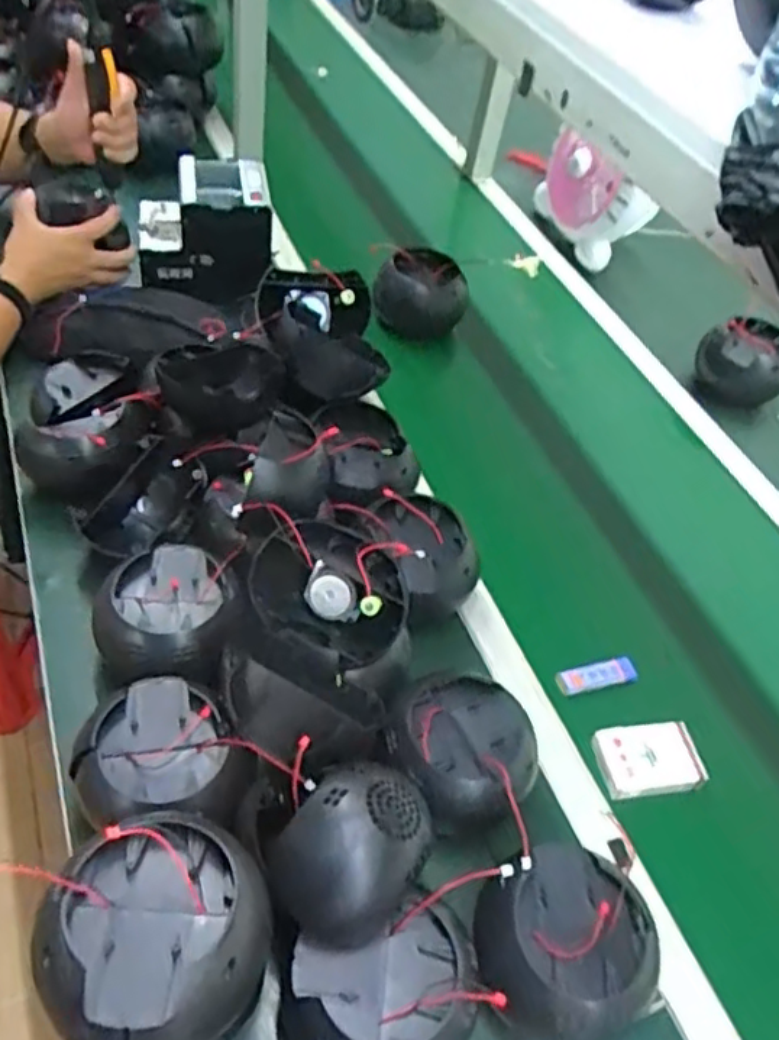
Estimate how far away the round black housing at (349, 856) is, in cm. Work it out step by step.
Endpoints: (413, 782), (294, 922)
True size ≈ 13.0 cm
Apparent size = sqrt((413 - 294)^2 + (922 - 782)^2) = 184 px
Focal length ≈ 810 px
Distance = focal length * true size / apparent size = 810 * 13.0 / 184 = 57.2 cm
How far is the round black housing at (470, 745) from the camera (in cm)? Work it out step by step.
Endpoints: (460, 674), (460, 832)
True size ≈ 13.2 cm
Apparent size = 832 - 674 = 158 px
Distance = focal length * true size / apparent size = 810 * 13.2 / 158 = 67.7 cm
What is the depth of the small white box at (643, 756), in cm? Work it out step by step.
Endpoints: (597, 765), (698, 752)
True size ≈ 9.3 cm
Apparent size = sqrt((698 - 597)^2 + (765 - 752)^2) = 102 px
Distance = focal length * true size / apparent size = 810 * 9.3 / 102 = 73.9 cm
